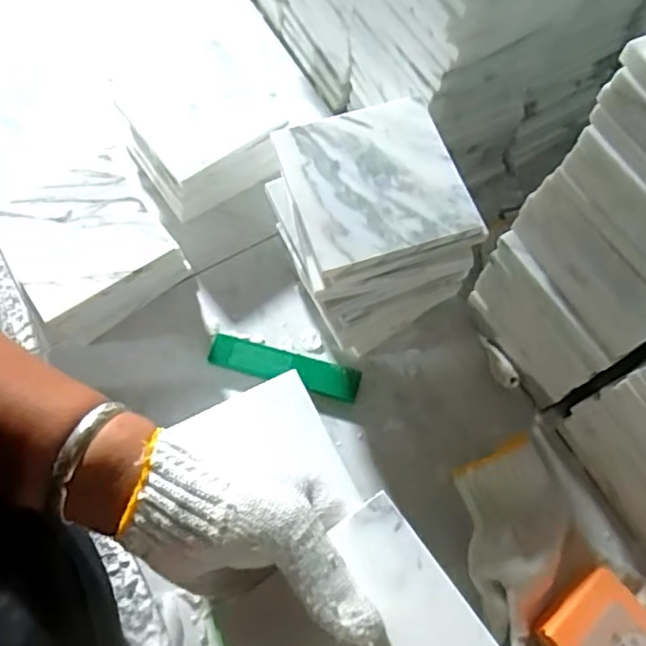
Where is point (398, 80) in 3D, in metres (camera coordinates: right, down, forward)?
(0.054, -0.173, 0.449)

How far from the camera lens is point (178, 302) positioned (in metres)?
0.498

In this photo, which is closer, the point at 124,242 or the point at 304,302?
the point at 124,242

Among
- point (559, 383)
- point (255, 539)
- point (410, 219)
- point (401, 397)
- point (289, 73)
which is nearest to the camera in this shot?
point (255, 539)

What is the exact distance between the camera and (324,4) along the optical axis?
50.0cm

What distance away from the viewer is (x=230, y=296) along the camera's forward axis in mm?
499

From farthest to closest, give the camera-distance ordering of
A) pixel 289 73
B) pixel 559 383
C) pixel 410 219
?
pixel 289 73
pixel 559 383
pixel 410 219

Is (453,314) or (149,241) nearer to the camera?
(149,241)

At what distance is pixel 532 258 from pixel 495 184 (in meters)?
0.194

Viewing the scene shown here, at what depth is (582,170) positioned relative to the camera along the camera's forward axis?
0.309 m

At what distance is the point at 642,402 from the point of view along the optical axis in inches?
13.72

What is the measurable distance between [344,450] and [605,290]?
0.212 m

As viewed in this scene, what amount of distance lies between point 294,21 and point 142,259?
0.279 metres

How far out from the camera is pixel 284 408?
40.8cm

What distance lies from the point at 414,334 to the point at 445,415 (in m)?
0.066

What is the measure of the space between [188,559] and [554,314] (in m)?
0.259

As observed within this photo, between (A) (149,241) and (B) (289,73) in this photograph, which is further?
(B) (289,73)

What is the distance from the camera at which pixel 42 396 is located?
0.985 ft

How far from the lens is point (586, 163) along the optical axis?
11.98 inches

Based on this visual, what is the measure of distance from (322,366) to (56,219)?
8.69 inches

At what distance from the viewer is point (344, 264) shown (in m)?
0.359

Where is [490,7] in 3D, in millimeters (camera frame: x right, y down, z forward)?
(97, -182, 363)

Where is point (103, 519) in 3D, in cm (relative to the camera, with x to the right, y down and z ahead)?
(-10.6, 9.5, 30.2)
